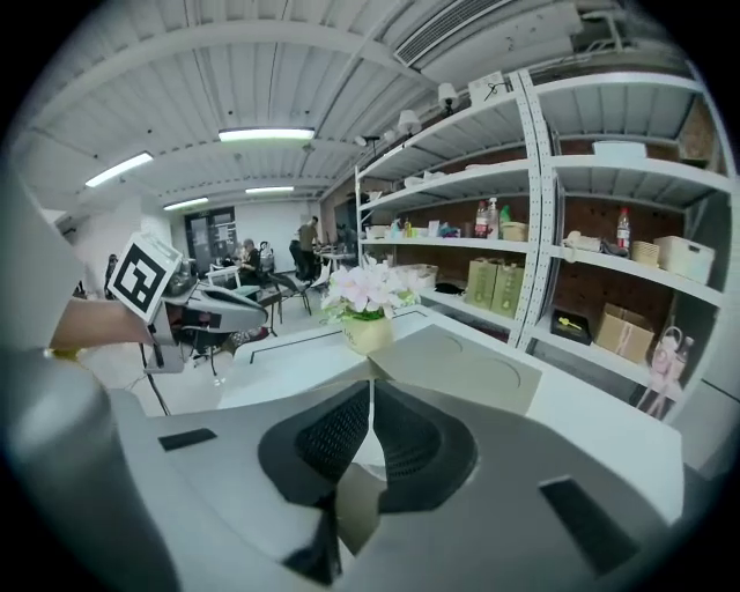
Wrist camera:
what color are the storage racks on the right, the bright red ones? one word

White

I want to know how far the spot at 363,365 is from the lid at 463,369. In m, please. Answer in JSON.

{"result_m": 0.16}

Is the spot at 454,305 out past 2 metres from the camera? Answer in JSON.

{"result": false}

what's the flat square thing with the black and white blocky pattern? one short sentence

It's a fiducial marker tag.

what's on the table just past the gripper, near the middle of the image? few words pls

Potted pink and white flowers

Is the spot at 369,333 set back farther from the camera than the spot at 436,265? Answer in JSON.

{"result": false}

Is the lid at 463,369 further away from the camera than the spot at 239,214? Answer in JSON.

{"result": false}

